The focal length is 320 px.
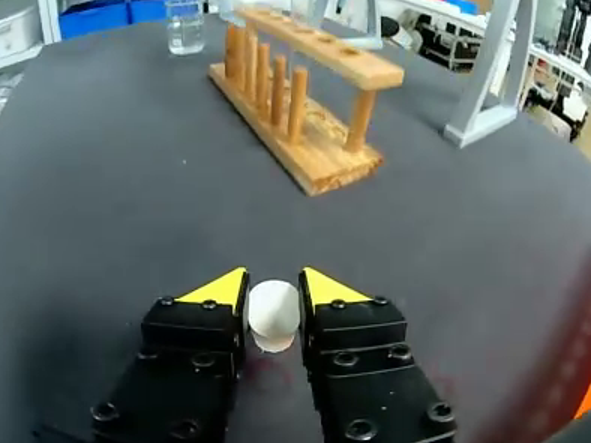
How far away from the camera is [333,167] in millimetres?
225

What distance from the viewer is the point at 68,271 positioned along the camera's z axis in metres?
0.16

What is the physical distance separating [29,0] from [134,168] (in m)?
2.25

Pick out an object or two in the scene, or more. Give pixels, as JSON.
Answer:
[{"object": "round white stopper", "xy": [270, 314]}]

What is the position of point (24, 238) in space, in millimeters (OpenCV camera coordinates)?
(-188, 24, 163)

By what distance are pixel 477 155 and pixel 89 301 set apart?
344mm

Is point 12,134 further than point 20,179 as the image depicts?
Yes

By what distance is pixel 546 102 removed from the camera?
7.319 feet

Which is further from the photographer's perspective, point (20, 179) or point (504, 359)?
point (20, 179)

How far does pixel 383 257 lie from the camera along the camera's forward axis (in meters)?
0.19

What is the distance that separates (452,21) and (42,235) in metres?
2.12

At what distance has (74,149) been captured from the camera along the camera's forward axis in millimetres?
235

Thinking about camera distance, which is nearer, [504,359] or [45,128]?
[504,359]

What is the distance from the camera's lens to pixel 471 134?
0.942 ft

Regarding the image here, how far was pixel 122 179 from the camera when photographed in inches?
8.51

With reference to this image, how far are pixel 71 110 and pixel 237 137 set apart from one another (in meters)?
0.21

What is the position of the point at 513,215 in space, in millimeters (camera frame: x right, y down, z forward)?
(184, 5, 223)

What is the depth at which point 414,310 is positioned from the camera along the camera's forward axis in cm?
16.6
